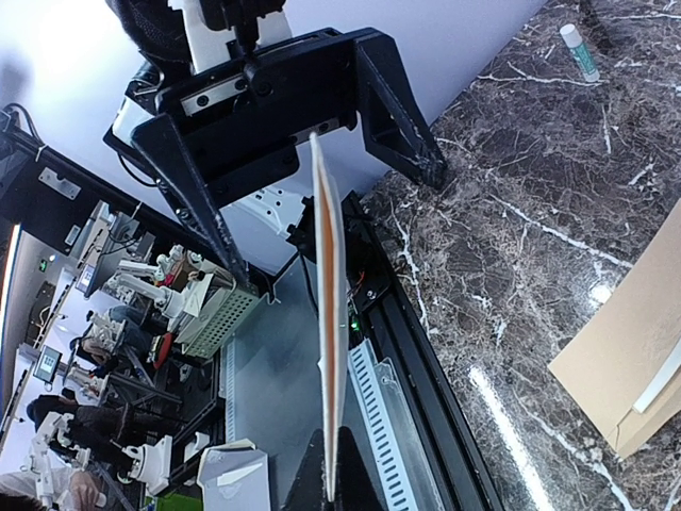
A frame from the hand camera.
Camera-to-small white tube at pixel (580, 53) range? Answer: About 35.1 cm.
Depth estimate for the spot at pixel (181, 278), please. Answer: About 130.7 cm.
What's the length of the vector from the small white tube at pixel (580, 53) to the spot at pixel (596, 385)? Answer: About 40.6 cm.
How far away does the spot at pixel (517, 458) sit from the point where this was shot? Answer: About 27.1 cm.
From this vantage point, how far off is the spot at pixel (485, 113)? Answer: About 54.2 cm.
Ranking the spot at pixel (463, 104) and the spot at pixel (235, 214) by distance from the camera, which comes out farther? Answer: The spot at pixel (235, 214).
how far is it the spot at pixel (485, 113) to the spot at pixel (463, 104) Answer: About 7.4 cm.
